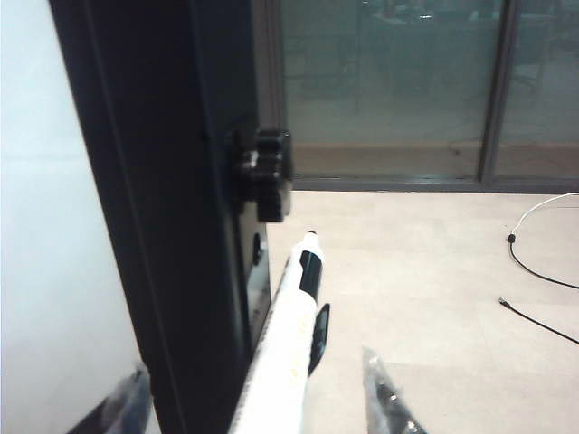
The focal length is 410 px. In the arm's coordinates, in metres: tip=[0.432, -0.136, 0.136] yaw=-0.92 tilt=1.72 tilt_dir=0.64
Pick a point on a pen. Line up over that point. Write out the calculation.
Pen: pixel (282, 363)
Where the gripper would land: (256, 381)
Error right in the image ≈ 0.006 m
Error up in the image ≈ 0.006 m
Image right, in the arm's axes = (cos(yaw), sin(yaw)) = (cos(-0.92), sin(-0.92)) = (0.606, -0.796)
Image up, in the arm's axes = (-sin(yaw), cos(yaw)) = (0.796, 0.606)
Move = error right × image right + error up × image up = 0.006 × (0.606, -0.796) + 0.006 × (0.796, 0.606) = (0.008, -0.001) m
Target = tip + move = (0.432, -0.136) + (0.008, -0.001) = (0.440, -0.137) m
Length of the move = √(0.008² + (-0.001)²) = 0.008 m
Lined up before the move (within 0.02 m)? 0.008 < 0.02, so yes
